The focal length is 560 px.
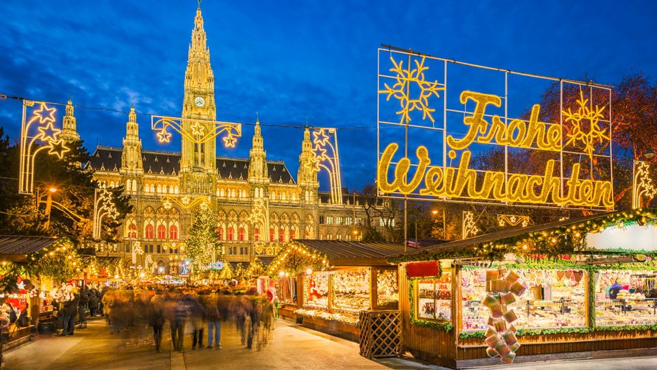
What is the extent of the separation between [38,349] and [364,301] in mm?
9155

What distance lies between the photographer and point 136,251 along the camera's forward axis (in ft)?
172

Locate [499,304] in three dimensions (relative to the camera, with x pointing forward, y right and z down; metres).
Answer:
(11.14, 3.38, 2.36)

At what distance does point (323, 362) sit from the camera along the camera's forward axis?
1218cm

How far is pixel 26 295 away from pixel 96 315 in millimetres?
14739

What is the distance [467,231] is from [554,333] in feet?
41.9

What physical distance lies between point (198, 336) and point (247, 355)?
3.65 metres

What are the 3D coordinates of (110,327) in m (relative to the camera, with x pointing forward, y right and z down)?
(21.30, -8.22, 5.35)

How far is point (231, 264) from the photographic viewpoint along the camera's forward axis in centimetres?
6306

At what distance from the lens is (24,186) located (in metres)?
15.0

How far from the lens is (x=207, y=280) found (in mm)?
56594

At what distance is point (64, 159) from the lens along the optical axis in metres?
32.8

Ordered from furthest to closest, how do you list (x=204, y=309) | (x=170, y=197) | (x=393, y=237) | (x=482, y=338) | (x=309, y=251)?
1. (x=393, y=237)
2. (x=170, y=197)
3. (x=309, y=251)
4. (x=204, y=309)
5. (x=482, y=338)

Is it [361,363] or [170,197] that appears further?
[170,197]

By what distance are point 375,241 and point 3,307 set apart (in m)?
12.5

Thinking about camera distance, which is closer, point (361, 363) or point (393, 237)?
point (361, 363)

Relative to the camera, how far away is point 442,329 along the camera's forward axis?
11812 millimetres

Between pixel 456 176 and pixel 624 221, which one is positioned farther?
pixel 456 176

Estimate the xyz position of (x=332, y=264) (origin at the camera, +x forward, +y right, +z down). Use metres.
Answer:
(16.30, 0.13, 2.28)

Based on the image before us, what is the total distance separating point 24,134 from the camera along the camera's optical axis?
13.9 m

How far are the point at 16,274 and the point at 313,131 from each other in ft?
28.8

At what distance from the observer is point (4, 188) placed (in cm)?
2836

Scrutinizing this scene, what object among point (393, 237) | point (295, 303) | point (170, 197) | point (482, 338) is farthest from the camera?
point (393, 237)
